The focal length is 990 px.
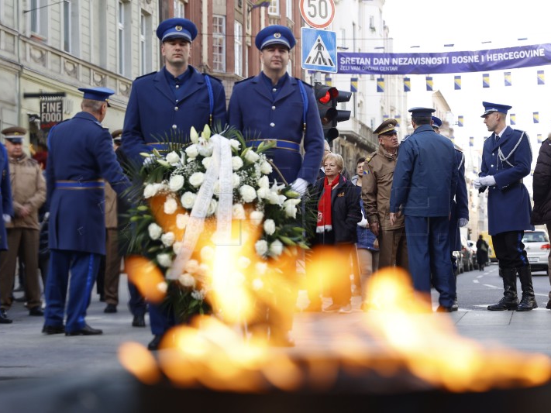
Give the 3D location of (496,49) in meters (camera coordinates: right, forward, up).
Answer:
(6.17, 27.68, 4.40)

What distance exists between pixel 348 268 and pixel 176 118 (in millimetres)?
4374

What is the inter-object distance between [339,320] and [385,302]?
179 centimetres

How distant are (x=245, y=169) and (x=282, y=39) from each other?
1.09 m

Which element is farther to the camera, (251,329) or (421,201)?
(421,201)

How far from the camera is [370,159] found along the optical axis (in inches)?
403

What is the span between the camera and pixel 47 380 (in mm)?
1600

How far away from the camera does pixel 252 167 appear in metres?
5.30

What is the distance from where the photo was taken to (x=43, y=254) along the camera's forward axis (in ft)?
37.7

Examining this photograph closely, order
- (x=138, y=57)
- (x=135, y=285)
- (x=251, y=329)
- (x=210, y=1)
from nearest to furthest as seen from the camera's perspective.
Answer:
(x=251, y=329)
(x=135, y=285)
(x=138, y=57)
(x=210, y=1)

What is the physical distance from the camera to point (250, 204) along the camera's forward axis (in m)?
5.22

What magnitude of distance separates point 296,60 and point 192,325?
49.3 m

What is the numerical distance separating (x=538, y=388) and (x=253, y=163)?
3887mm

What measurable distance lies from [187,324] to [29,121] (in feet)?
64.4

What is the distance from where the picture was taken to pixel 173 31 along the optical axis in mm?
5934

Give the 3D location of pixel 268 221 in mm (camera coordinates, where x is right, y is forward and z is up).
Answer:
(-37, 5207, -82)

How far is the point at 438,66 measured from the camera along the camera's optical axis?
93.7ft

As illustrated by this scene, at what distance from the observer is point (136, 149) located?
227 inches

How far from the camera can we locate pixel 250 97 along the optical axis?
6.01 metres

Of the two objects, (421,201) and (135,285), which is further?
(421,201)

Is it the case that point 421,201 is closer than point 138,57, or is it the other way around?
point 421,201

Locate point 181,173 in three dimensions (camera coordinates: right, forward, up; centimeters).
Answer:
(-50, 523, 18)

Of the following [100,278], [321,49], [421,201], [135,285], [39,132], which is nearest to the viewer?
[135,285]
